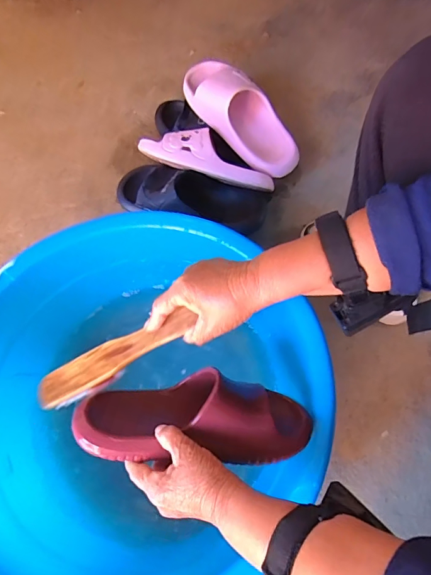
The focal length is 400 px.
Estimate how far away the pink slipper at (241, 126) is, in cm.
68.6
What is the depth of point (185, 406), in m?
0.388
